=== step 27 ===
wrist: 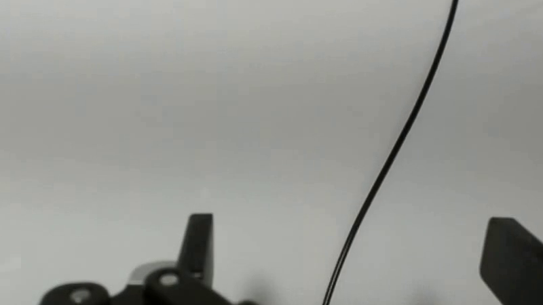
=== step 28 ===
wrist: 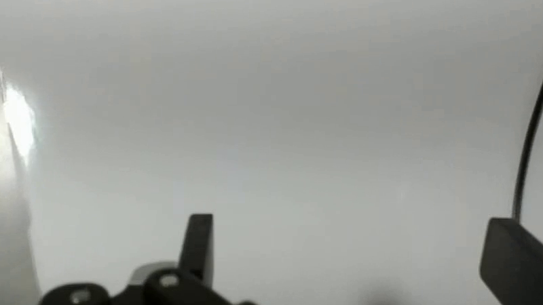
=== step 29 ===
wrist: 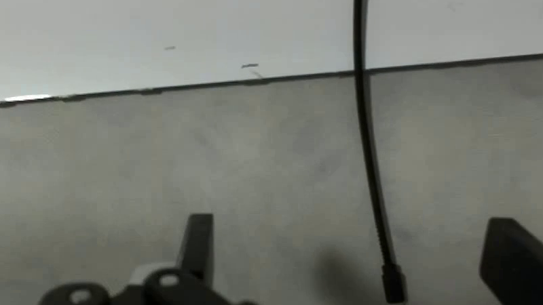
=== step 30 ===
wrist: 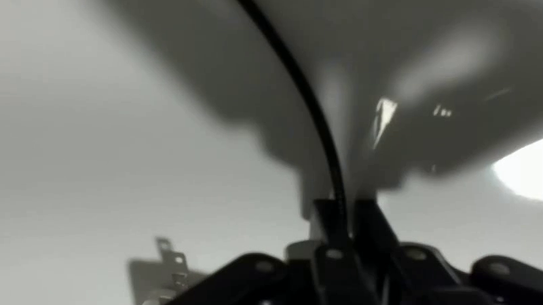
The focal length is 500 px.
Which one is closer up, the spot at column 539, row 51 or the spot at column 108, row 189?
The spot at column 539, row 51
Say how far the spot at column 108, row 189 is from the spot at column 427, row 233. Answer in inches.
4.9 inches
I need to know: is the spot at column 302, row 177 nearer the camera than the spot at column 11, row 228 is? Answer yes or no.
Yes
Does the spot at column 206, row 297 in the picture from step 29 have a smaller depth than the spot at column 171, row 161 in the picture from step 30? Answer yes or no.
Yes
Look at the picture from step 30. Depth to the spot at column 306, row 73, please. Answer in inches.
6.1 inches
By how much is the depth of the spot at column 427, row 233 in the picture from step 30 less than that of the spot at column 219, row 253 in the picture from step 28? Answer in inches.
4.5 inches
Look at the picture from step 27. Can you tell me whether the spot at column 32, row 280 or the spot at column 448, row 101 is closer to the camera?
The spot at column 32, row 280
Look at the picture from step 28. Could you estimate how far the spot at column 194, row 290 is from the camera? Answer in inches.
4.3 inches
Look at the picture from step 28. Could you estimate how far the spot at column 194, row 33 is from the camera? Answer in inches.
12.3 inches
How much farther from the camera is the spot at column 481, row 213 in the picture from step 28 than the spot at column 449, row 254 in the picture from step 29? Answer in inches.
2.2 inches
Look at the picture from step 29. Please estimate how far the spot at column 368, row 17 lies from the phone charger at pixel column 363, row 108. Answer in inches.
1.6 inches
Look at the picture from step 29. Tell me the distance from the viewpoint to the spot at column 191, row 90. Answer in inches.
9.1 inches
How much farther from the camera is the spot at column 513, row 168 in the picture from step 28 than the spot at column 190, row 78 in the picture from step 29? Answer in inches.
3.1 inches
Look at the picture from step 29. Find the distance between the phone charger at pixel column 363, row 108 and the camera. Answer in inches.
9.0 inches
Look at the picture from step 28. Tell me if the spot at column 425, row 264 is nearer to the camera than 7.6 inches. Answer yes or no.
No
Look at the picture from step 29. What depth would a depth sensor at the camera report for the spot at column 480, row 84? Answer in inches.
9.1 inches
